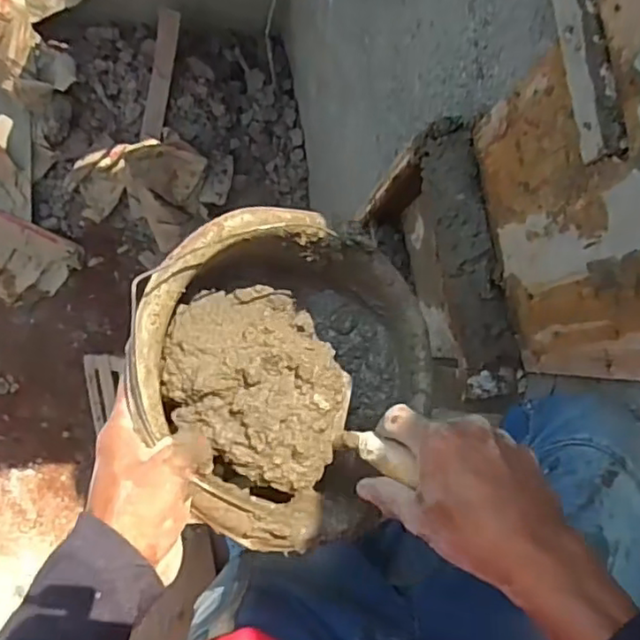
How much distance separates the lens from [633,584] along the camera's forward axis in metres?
0.481

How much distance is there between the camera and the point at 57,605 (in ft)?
1.011

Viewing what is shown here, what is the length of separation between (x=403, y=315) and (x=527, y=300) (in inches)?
10.06

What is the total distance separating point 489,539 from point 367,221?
0.970m

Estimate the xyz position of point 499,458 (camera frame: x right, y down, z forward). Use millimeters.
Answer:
(106, 81, 366)

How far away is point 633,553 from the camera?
488 mm

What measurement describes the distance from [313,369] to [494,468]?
0.140 meters

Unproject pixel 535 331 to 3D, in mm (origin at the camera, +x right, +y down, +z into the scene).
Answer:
(248, 14, 719)

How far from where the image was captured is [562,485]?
513 millimetres

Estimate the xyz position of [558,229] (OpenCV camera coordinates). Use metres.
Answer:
(0.239, -0.091, 0.626)

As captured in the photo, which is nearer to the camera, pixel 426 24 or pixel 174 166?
pixel 426 24

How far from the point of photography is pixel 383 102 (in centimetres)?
133.6

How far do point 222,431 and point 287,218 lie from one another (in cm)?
15.8

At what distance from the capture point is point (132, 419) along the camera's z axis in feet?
1.258

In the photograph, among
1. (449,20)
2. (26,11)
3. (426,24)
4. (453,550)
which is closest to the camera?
(453,550)

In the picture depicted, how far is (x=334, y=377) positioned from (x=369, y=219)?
2.765ft

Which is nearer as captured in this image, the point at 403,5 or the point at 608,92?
the point at 608,92

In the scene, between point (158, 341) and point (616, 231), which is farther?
point (616, 231)

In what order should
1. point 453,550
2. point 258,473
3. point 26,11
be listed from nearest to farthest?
point 453,550 < point 258,473 < point 26,11

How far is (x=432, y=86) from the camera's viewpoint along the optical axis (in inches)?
38.91

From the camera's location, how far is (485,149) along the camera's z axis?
30.07 inches

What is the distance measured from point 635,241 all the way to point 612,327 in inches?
3.60

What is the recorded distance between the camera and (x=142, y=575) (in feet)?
1.074
